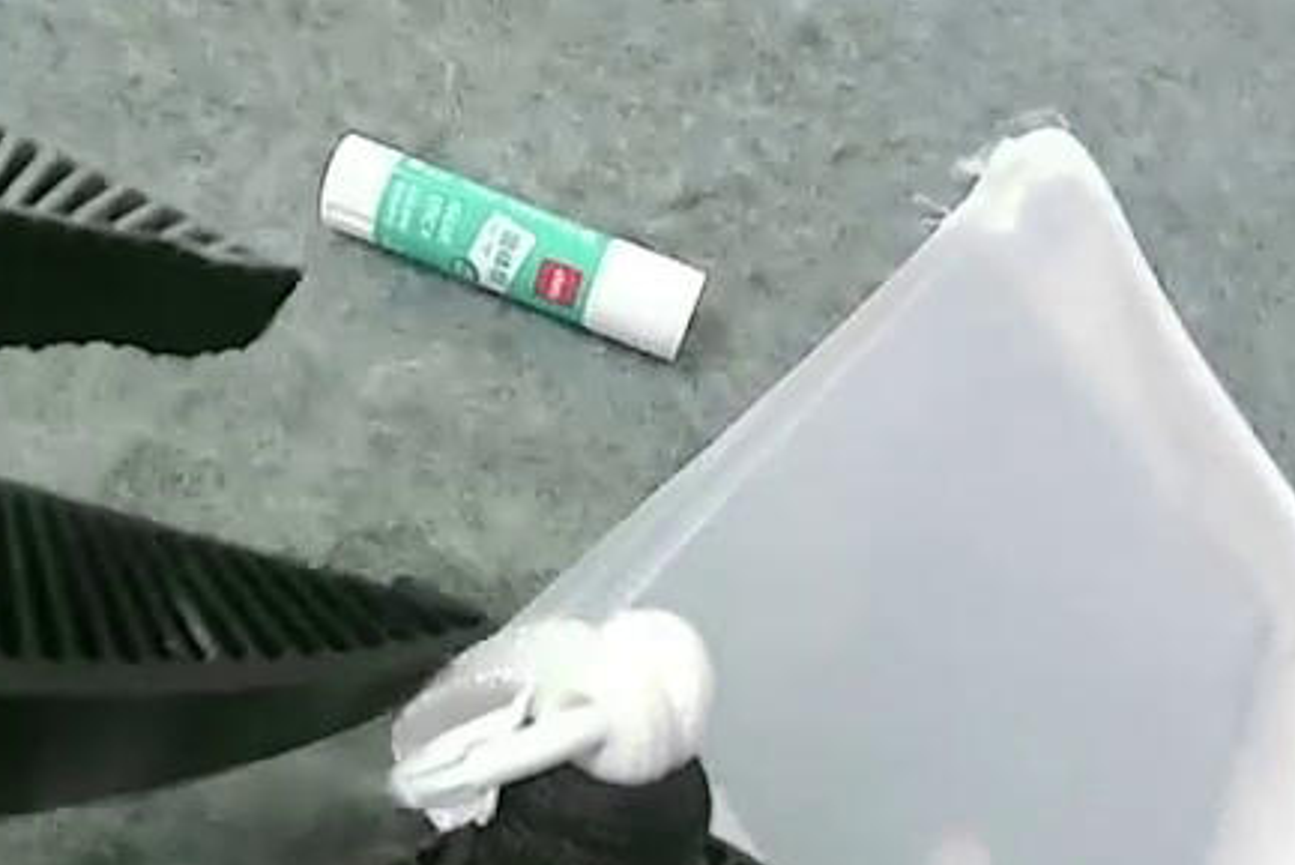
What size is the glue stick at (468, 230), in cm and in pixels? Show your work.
True size ~ 8.5 cm
Edge pixels: (327, 175), (689, 317)
Apparent size = sqrt((689 - 327)**2 + (317 - 175)**2) = 389 px
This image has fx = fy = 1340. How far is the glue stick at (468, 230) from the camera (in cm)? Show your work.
Distance = focal length * true size / apparent size = 1340 * 8.5 / 389 = 29.3 cm
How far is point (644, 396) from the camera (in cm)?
30.3
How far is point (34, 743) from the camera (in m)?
0.12
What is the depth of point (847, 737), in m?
0.26
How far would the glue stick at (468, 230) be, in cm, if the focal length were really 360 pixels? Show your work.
Distance = focal length * true size / apparent size = 360 * 8.5 / 389 = 7.9 cm
